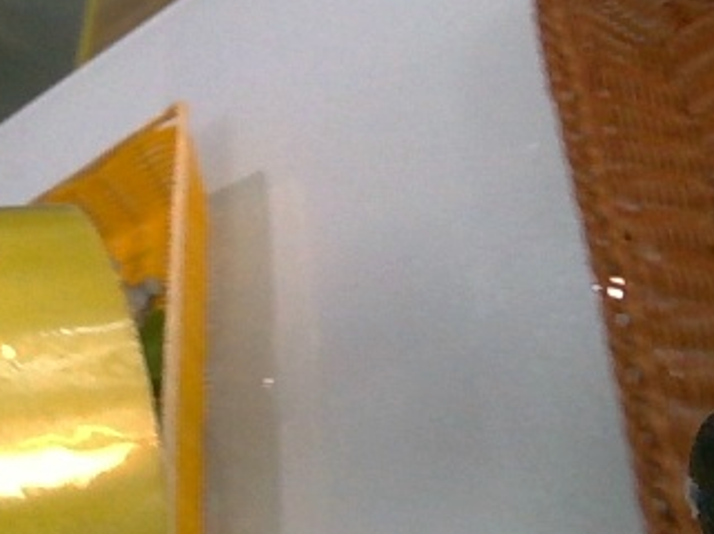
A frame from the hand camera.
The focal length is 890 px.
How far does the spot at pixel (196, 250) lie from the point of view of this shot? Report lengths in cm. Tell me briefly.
The spot at pixel (196, 250) sits 57.4 cm from the camera.
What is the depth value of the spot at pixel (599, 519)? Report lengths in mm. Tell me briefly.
The distance between the lens and the spot at pixel (599, 519) is 383 mm.
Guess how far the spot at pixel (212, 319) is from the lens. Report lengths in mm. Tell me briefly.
The distance from the camera to the spot at pixel (212, 319) is 583 mm.
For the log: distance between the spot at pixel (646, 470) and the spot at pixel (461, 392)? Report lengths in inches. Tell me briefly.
The distance from the spot at pixel (646, 470) to the spot at pixel (461, 392) is 6.0 in.
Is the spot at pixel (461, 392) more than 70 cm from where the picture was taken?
No.
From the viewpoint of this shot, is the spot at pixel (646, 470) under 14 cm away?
No.
